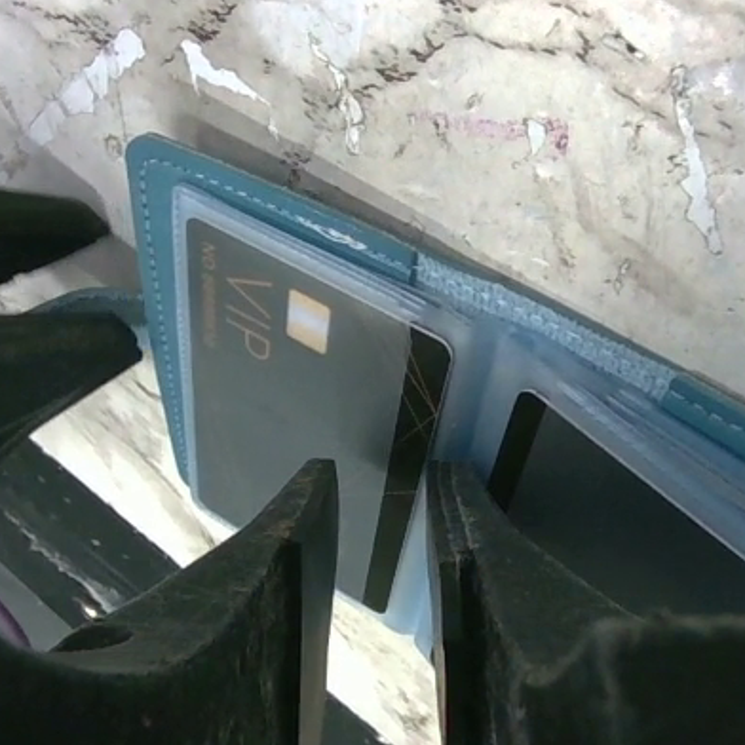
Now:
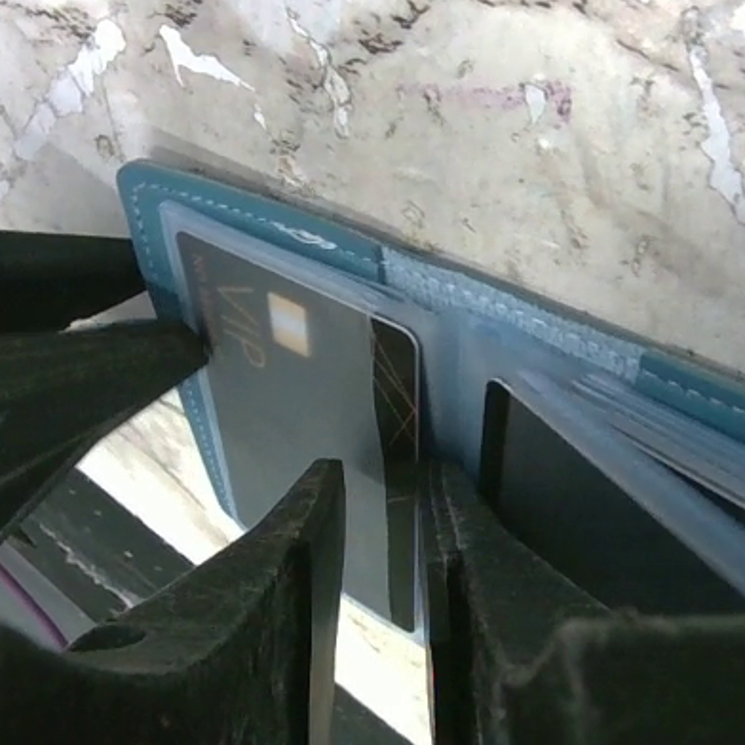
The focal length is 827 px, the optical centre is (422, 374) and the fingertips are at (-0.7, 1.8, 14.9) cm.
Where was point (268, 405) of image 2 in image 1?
[265, 399]
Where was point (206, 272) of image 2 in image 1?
[216, 261]
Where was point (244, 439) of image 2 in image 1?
[229, 432]
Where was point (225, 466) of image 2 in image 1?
[193, 456]
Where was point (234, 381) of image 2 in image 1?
[228, 372]
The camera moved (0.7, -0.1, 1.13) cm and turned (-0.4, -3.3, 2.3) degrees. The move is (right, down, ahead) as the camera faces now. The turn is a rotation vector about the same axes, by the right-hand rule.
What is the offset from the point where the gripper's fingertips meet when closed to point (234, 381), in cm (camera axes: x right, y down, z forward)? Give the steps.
Same point in image 1: (228, 372)
Lens distortion: small
With the camera's turn undone = (228, 372) rotated by (0.4, 3.3, -2.3) degrees = (278, 373)
Parallax in x = 278 - 234 = 44 px
Pixels from centre = 278 - 422 = -144 px
Depth = (focal length * move right - pixels from centre * move ahead) / parallax = (827 * 0.7 - (-144) * 1.13) / 44 = (578.9 - (-162.72)) / 44 = 741.62 / 44 = 16.9 cm
Right of the camera = (x - centre x) * depth / focal length = (234 - 422) * 16.9 / 827 = -3.8 cm
Down from the camera = (y - centre y) * depth / focal length = (381 - 374) * 16.9 / 827 = 0.1 cm
From the fingertips = (right, down, depth) - fingertips = (-3.8, 0.1, 16.9) - (-0.7, 1.8, 14.9) = (-3.1, -1.7, 2.0) cm
Between the fingers? no
